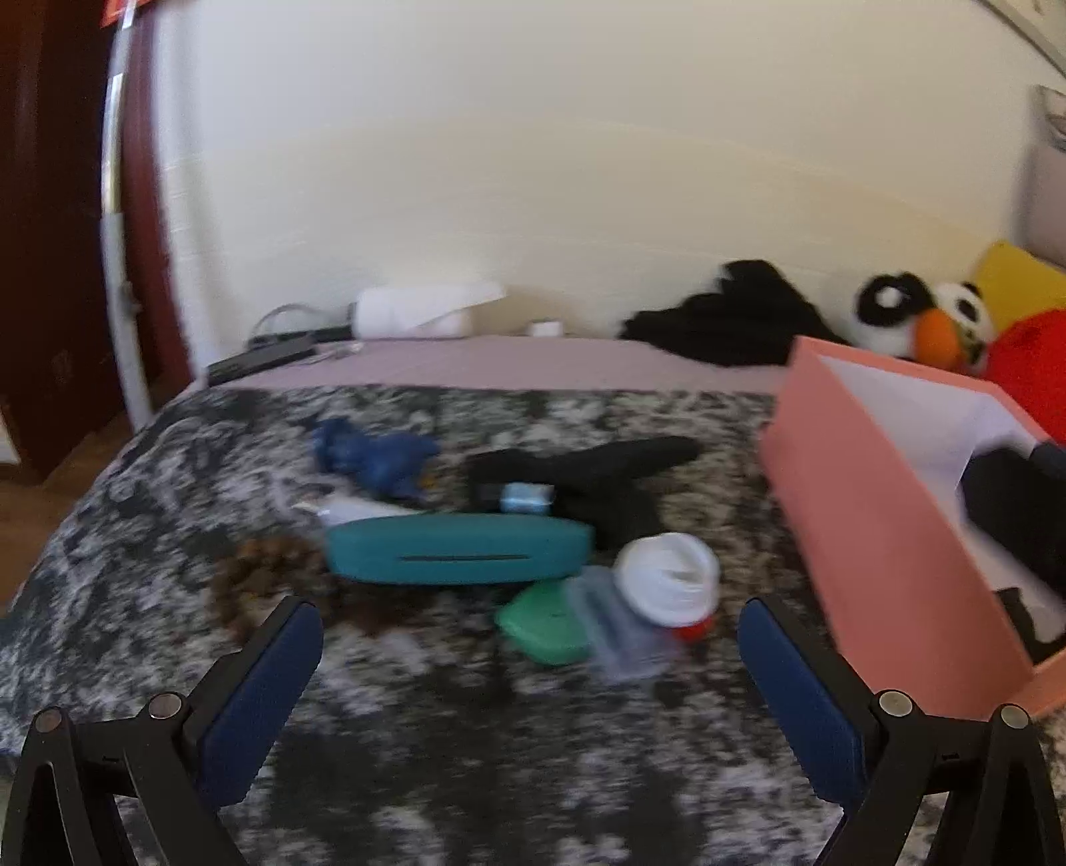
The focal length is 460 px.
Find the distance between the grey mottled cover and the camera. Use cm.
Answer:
20.1 cm
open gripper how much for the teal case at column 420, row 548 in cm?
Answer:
4.2 cm
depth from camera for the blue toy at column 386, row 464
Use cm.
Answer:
34.7 cm
